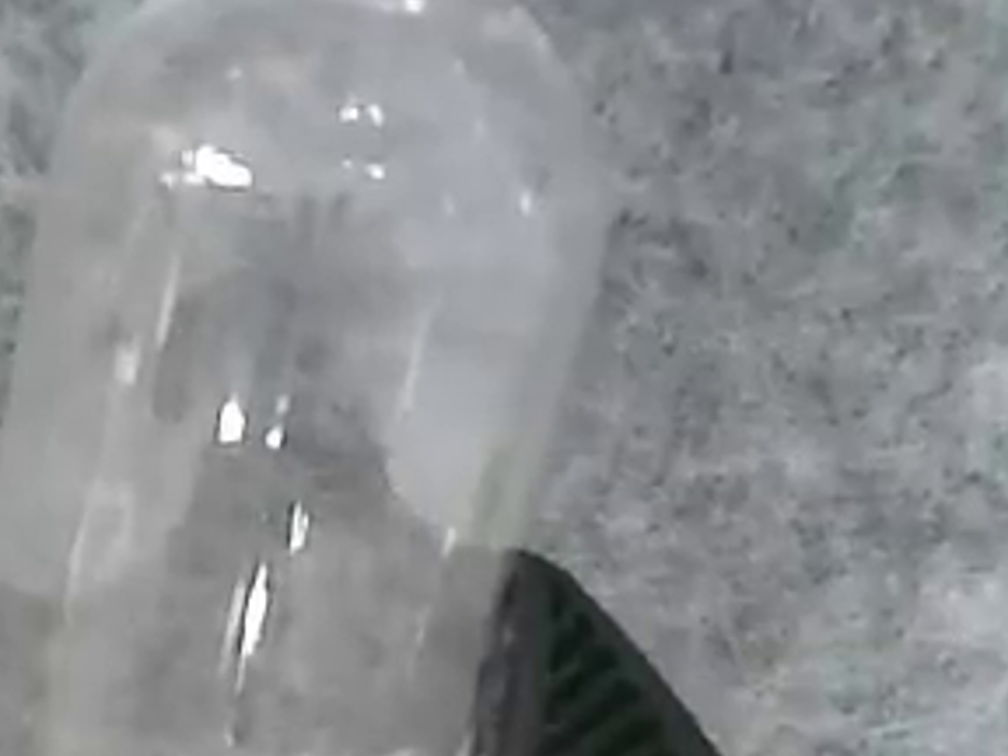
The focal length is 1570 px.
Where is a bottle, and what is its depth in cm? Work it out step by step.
Position in the image: (327, 215)
Edges: (6, 430), (512, 543)
Apparent size = sqrt((512 - 6)**2 + (543 - 430)**2) = 518 px
True size ~ 4.6 cm
Distance = focal length * true size / apparent size = 1570 * 4.6 / 518 = 13.9 cm
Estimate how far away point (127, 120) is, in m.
0.13
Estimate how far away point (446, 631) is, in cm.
14.2
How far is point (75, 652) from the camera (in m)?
0.14
